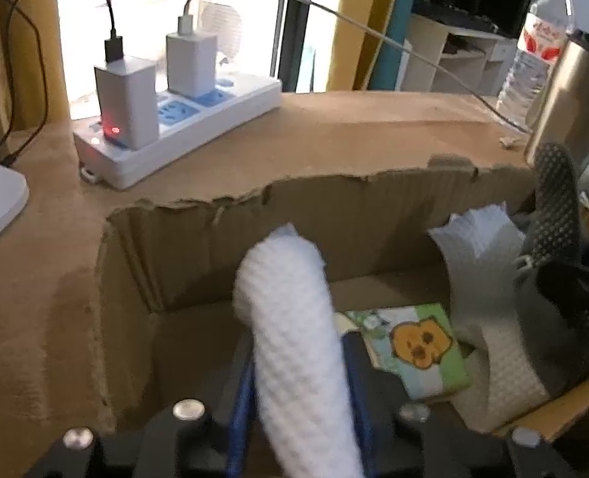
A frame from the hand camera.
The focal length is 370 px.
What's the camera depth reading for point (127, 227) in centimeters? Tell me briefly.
13.2 cm or so.

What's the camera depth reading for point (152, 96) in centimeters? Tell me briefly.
21.8 cm or so.

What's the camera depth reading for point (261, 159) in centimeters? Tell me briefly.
28.6 cm or so.

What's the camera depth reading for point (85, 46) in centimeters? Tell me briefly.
151.8 cm or so.

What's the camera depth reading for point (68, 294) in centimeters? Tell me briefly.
17.7 cm or so.

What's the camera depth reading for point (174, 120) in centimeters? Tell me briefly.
26.1 cm or so.

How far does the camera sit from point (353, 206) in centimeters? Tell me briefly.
Roughly 16.9 cm from the viewpoint.

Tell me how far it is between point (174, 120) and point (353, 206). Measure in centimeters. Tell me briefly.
16.8 cm

